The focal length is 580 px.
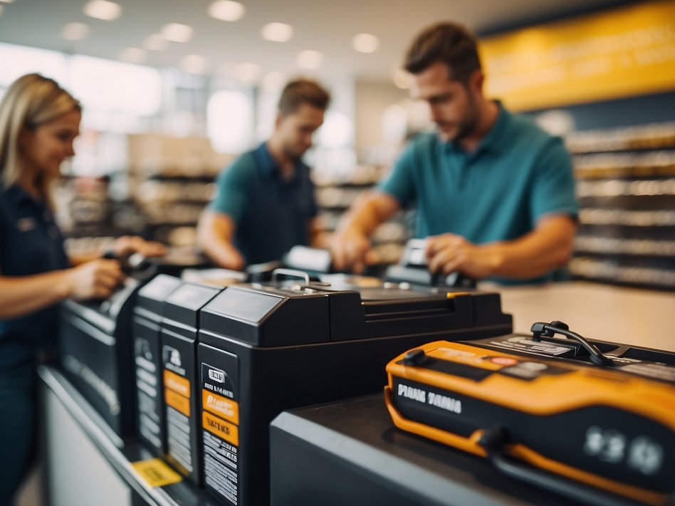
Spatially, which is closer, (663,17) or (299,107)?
(299,107)

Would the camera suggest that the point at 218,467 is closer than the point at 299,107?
Yes

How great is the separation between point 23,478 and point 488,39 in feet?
27.3

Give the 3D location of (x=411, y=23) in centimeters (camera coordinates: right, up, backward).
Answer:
(104, 323, -814)

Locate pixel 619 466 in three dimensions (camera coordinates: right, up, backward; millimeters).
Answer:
(217, -165, -453)

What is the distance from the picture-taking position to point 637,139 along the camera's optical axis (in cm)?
683

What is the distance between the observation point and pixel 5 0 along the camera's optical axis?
6.99m

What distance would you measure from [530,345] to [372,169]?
997 centimetres

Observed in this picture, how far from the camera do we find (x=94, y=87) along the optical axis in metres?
10.00

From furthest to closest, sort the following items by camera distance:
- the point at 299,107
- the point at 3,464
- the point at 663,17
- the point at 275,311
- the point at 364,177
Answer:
the point at 364,177, the point at 663,17, the point at 299,107, the point at 3,464, the point at 275,311

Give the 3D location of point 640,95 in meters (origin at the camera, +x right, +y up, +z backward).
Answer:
(3.71, 1.94, -7.21)

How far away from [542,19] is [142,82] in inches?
274

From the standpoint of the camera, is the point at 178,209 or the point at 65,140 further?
the point at 178,209

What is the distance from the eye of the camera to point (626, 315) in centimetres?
146

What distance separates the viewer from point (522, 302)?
1.62 meters

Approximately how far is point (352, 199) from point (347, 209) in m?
0.20

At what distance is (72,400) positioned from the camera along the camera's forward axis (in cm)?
145

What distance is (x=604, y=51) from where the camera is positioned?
7.23 m

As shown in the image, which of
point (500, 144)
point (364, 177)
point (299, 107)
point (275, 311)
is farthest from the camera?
point (364, 177)

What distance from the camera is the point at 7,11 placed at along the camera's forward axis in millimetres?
7390

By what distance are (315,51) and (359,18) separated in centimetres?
184

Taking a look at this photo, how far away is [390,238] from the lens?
1097 cm

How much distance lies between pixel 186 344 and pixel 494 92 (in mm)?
8258
